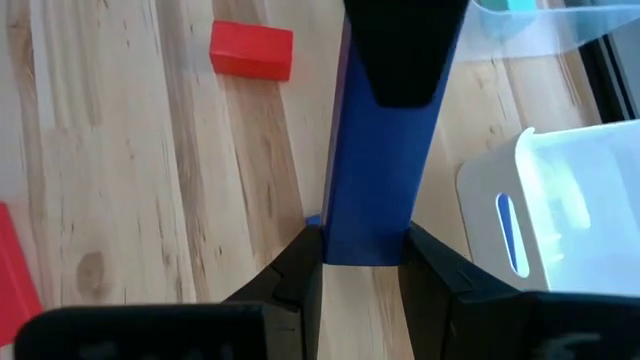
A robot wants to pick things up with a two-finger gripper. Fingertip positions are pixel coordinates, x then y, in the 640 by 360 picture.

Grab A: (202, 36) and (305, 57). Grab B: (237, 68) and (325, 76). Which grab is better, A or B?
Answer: A

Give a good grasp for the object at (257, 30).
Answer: [[209, 38], [298, 76]]

